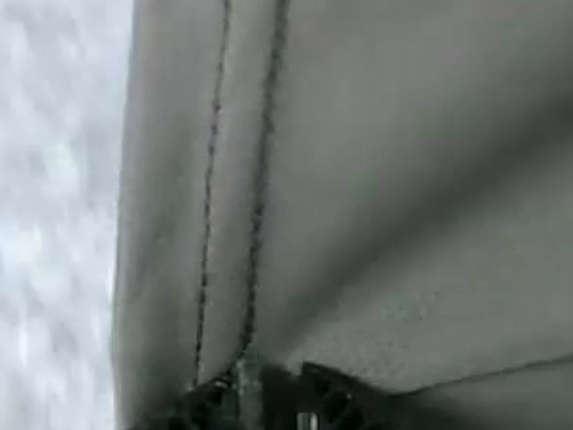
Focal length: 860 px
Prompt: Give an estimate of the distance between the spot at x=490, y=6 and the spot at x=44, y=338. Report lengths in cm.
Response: 8.1 centimetres.

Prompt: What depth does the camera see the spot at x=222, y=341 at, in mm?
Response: 123 millimetres.

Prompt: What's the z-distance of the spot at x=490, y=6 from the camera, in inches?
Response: 4.4 inches.

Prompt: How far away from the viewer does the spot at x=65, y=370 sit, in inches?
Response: 5.3 inches.

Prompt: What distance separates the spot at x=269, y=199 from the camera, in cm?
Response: 11.9 centimetres.

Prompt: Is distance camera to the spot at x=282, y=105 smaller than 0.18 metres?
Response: Yep.

